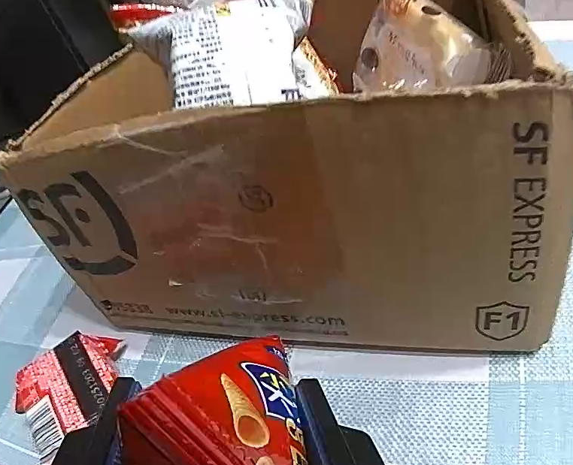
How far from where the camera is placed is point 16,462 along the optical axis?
19.0cm

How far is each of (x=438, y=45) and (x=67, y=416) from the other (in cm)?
23.0

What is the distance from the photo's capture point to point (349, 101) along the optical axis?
0.365ft

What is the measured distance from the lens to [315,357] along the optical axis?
19.3 cm

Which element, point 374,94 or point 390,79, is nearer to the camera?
point 374,94

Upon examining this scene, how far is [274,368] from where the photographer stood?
0.357 feet

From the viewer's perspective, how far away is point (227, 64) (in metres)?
0.16

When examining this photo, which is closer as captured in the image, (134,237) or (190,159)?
(190,159)

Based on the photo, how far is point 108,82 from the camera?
0.807ft

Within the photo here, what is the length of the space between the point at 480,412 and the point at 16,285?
13.00 inches

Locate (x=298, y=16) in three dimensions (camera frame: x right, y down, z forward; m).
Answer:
(0.008, -0.089, 0.177)

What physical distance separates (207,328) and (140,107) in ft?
0.48

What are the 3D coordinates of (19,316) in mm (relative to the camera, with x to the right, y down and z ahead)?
(-190, 58, 287)

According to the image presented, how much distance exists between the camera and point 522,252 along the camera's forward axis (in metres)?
0.13

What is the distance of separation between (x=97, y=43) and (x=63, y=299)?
7.106ft

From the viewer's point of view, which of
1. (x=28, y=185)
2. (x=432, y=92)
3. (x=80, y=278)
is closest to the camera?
(x=432, y=92)

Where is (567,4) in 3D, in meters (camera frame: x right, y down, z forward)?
(1.322, -1.058, 1.645)

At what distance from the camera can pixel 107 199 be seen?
0.16m

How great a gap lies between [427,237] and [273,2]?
0.369 feet

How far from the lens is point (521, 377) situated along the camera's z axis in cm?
15.6

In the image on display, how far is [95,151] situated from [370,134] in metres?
0.09

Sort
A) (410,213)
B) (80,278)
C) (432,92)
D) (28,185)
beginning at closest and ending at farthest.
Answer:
(432,92), (410,213), (28,185), (80,278)

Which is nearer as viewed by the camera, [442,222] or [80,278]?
[442,222]
